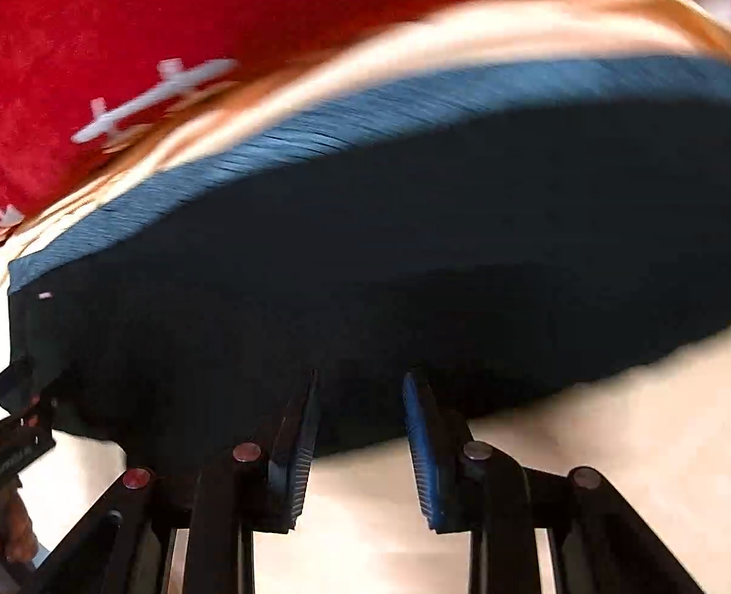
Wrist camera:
The estimated depth of the point at (656, 270) from the camera is 13 centimetres.
The camera is separated from the point at (450, 556) by 15 centimetres.
The point at (450, 556) lies at a distance from the point at (193, 359) of about 17 centimetres.
Relative to the camera, the point at (409, 45) sits at a depth of 18 centimetres.
